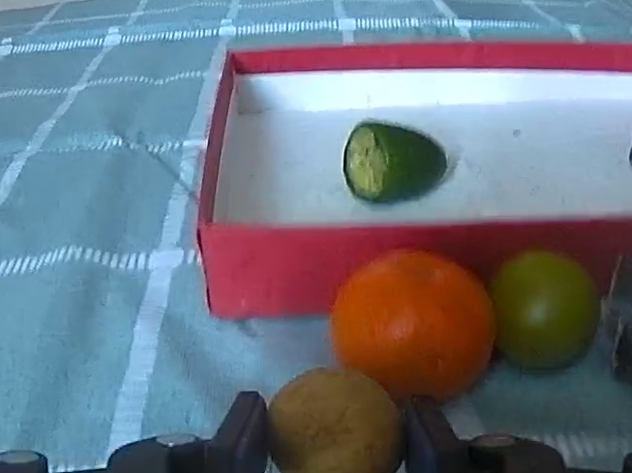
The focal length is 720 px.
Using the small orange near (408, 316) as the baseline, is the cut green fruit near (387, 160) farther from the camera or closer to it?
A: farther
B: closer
A
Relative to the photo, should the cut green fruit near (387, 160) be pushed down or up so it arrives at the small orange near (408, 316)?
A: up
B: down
B
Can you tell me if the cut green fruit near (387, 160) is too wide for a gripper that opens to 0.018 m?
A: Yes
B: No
A
